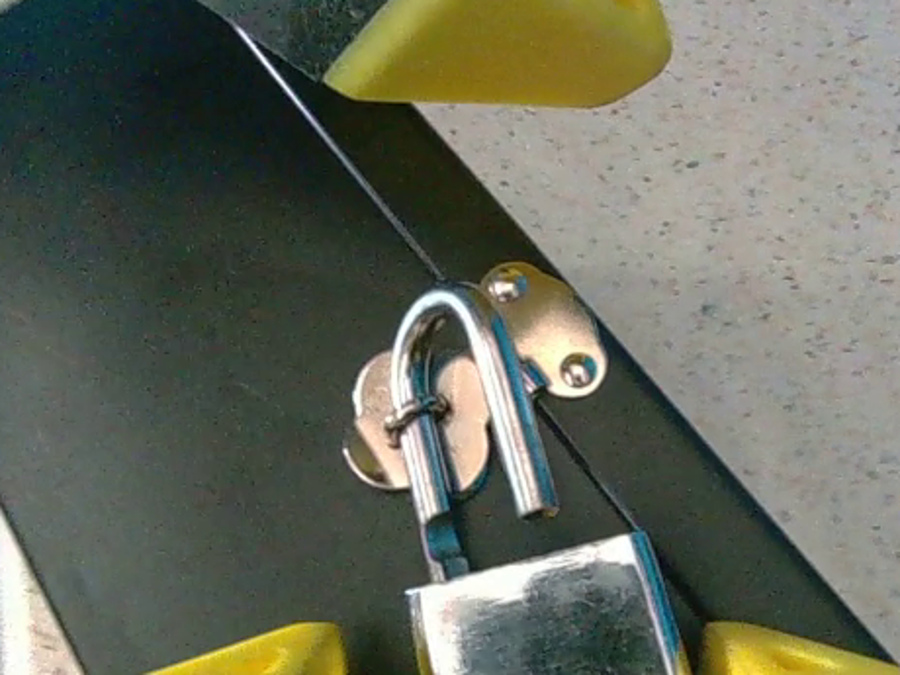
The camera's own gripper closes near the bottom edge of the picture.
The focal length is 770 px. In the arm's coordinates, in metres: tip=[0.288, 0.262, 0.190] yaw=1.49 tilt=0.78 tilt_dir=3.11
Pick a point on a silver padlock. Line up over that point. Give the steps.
Silver padlock: at (554, 674)
Where the gripper would land: (521, 662)
Error right in the picture ≈ 0.004 m
Error up in the picture ≈ -0.001 m
Picture right, in the arm's axes = (cos(yaw), sin(yaw)) = (cos(1.49), sin(1.49)) = (0.081, 0.997)
Picture up, in the arm's axes = (-sin(yaw), cos(yaw)) = (-0.997, 0.081)
Move = error right · picture right + error up · picture up = 0.004 · (0.081, 0.997) + (-0.001) · (-0.997, 0.081) = (0.001, 0.004) m
Goal = tip + move = (0.288, 0.262) + (0.001, 0.004) = (0.289, 0.266) m
Distance to move = √(0.001² + 0.004²) = 0.004 m
Already lined up (within 0.02 m)? 0.004 < 0.02, so yes
